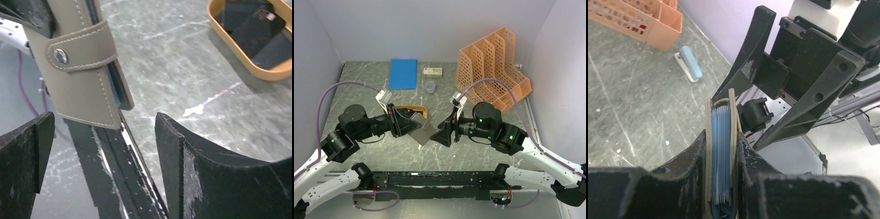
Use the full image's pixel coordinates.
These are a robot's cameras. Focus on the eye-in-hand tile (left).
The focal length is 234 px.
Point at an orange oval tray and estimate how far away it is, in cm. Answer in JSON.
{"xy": [222, 0], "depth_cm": 44.1}
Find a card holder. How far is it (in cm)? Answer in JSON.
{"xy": [76, 62], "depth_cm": 13.6}
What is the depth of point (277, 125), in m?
0.357
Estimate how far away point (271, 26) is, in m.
0.398
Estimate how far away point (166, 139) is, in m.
0.118
